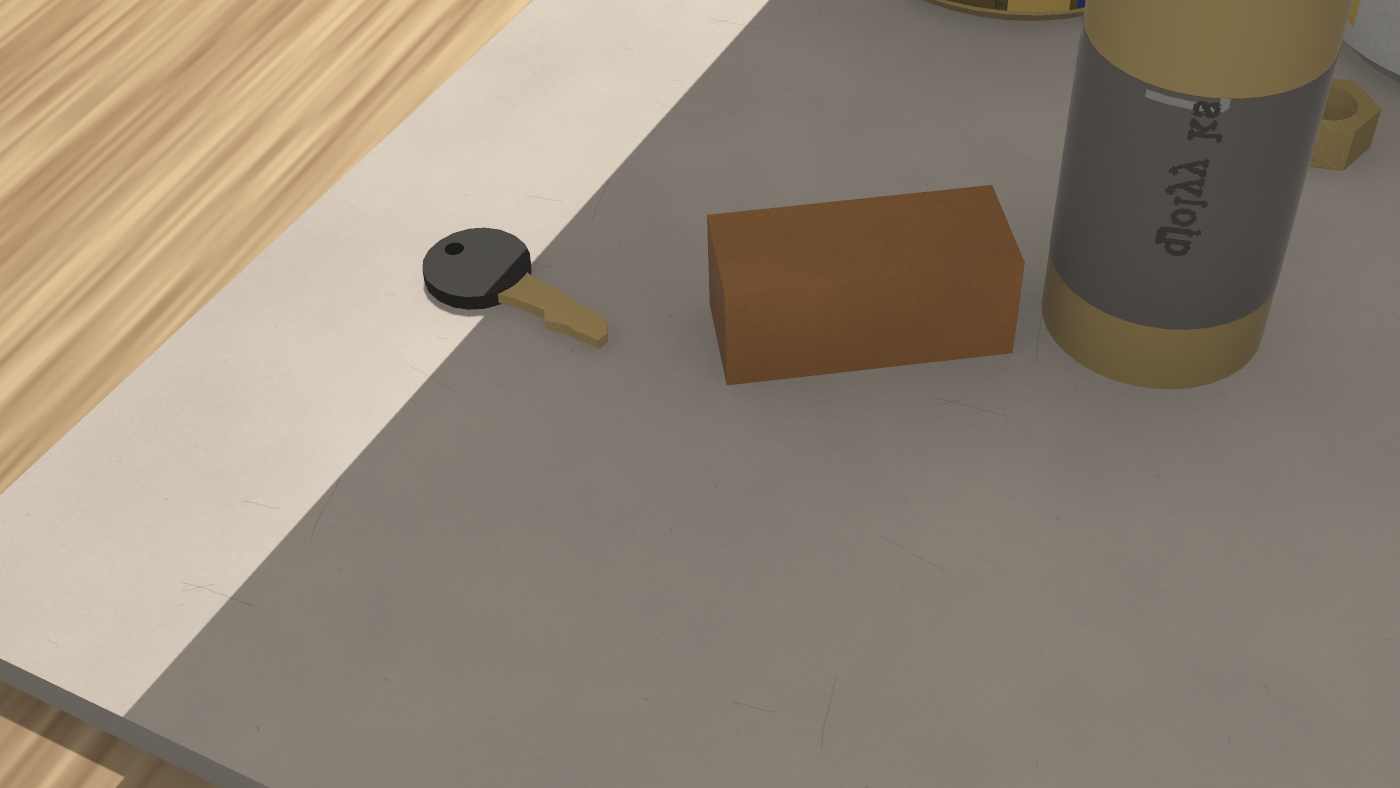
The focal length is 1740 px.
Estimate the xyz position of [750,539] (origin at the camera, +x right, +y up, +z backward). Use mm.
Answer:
(9, -25, -300)

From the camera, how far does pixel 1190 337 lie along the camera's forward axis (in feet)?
1.03

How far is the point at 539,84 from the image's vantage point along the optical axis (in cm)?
40.1

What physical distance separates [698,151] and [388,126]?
7.6cm

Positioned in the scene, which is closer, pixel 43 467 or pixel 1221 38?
pixel 1221 38

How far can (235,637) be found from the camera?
0.29 metres

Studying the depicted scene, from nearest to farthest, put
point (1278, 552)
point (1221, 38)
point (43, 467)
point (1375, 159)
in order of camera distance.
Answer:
point (1221, 38), point (1278, 552), point (43, 467), point (1375, 159)

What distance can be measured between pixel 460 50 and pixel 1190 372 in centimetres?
19.9

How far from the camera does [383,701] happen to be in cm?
27.8

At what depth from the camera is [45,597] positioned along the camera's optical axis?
11.61 inches

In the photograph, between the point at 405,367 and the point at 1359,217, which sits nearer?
the point at 405,367

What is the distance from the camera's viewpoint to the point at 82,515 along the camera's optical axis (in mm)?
308

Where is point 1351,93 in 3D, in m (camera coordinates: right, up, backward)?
(0.139, 0.064, -0.372)

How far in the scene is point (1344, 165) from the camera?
0.37m

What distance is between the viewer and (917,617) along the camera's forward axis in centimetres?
28.7

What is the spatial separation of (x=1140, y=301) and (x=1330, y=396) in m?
0.04

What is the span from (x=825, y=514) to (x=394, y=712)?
0.266ft
